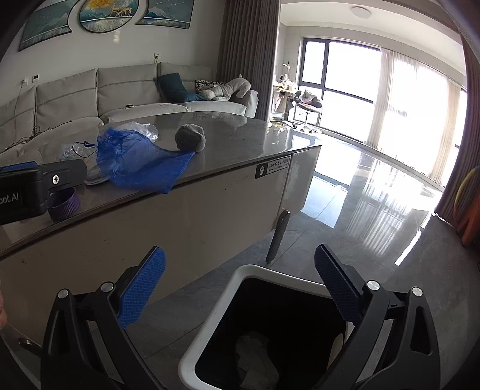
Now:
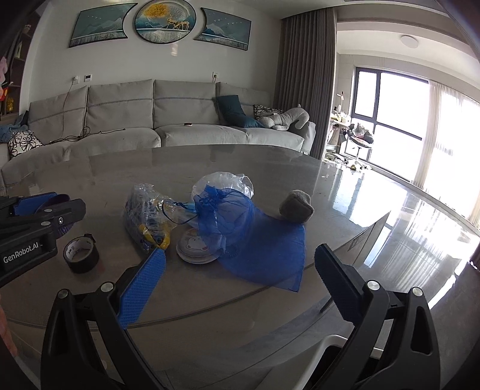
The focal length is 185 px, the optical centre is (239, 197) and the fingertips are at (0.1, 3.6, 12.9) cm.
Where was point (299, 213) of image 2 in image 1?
[188, 140]
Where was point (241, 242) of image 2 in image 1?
[132, 166]
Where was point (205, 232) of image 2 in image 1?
[100, 160]
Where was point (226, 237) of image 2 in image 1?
[118, 163]
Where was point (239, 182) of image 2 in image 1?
[143, 128]
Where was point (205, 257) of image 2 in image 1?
[99, 178]
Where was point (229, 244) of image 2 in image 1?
[122, 168]
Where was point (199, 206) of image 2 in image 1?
[100, 143]
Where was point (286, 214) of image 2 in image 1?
[180, 145]
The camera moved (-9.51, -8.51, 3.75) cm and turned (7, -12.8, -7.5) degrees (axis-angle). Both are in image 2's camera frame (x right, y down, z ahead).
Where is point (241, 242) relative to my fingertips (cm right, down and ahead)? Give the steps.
Same point in image 1: (132, 166)
Lens distortion: too large to triangulate
Depth: about 22.3 cm
Right of the camera = (x - centre x) * depth / focal length = (241 - 239) * 22.3 / 185 = 0.2 cm
Down from the camera = (y - centre y) * depth / focal length = (242 - 197) * 22.3 / 185 = 5.4 cm
From the fingertips = (right, down, depth) - fingertips = (0.2, 5.4, 22.3) - (0.1, 3.6, 12.9) = (0.1, 1.8, 9.4) cm
If I closed now, would that point be between the fingertips? no
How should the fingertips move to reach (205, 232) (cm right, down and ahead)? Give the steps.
Same point in image 1: (100, 160)
Lens distortion: too large to triangulate
Depth: about 20.3 cm
Right of the camera: about -3.9 cm
Down from the camera: about 4.0 cm
From the fingertips = (right, down, depth) - fingertips = (-3.9, 4.0, 20.3) - (0.1, 3.6, 12.9) = (-4.0, 0.4, 7.4) cm
If I closed now, would that point be between the fingertips? no
